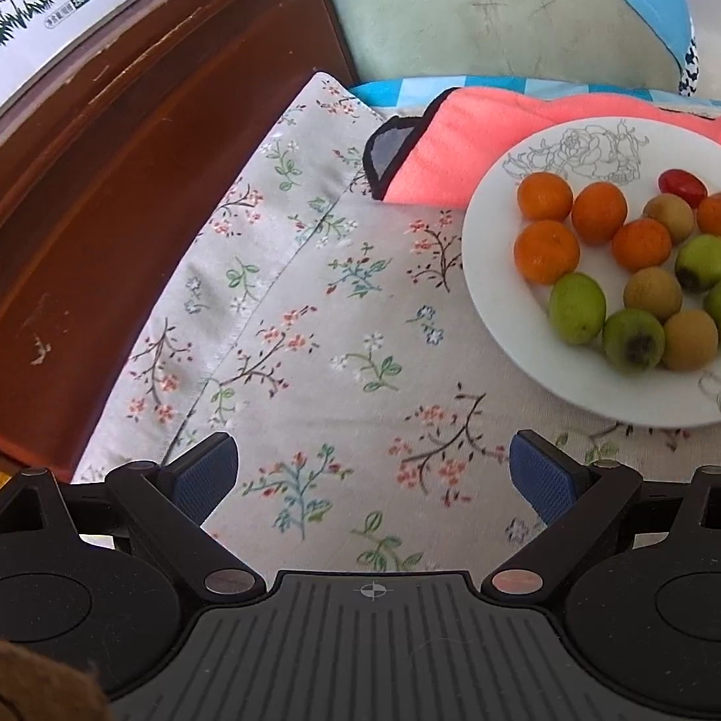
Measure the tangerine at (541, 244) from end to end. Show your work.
Physical span ~ 2.9 cm
Edge pixels: (529, 225), (561, 276)
Span in pixels = sqrt((561 - 529)**2 + (276 - 225)**2) = 60 px
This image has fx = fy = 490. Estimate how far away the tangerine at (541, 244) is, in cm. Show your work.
Distance from the camera = focal length * physical span / span in pixels = 490 * 2.9 / 60 = 23.7 cm
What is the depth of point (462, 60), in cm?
40.7
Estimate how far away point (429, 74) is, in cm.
43.3
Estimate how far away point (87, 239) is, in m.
0.241
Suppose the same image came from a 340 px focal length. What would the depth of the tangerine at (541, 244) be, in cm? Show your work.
Distance from the camera = focal length * physical span / span in pixels = 340 * 2.9 / 60 = 16.4 cm
